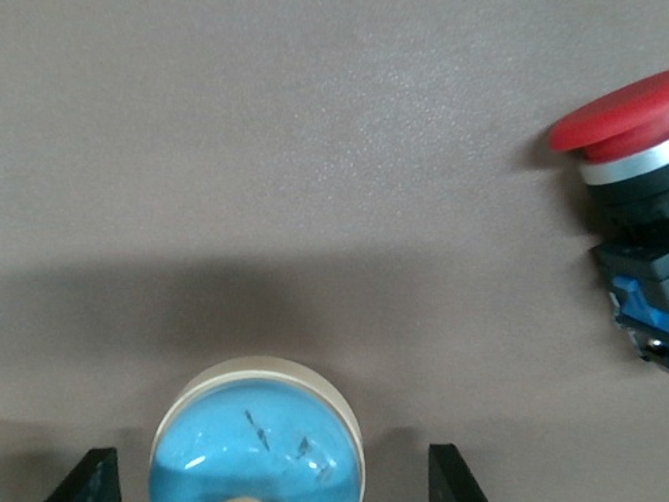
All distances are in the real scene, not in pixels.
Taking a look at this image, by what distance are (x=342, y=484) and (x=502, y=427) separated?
5.8 cm

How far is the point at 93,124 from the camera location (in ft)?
0.497

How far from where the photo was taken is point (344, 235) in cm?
15.7

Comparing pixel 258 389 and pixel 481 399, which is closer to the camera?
pixel 258 389

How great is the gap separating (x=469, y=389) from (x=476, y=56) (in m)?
0.099

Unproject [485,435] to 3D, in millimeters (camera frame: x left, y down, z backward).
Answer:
(-47, 58, -165)

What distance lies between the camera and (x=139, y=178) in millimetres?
153

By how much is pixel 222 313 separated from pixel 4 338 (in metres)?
0.068

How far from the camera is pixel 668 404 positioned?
0.166 metres

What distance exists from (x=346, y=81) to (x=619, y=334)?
0.112 meters

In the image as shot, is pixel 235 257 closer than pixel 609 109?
No

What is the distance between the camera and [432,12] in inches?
6.00

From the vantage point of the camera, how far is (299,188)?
0.156 meters

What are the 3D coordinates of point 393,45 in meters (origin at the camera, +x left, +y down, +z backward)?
(-0.017, -0.059, -0.153)

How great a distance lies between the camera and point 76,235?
15.4 centimetres

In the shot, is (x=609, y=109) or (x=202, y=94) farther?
(x=202, y=94)

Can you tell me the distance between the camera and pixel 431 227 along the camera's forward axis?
158 mm

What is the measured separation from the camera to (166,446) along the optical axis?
135 millimetres

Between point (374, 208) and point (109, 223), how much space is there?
7.9 cm

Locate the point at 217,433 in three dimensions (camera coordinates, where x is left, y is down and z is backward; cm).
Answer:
(3.0, 4.6, -13.2)

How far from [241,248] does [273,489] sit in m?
0.067
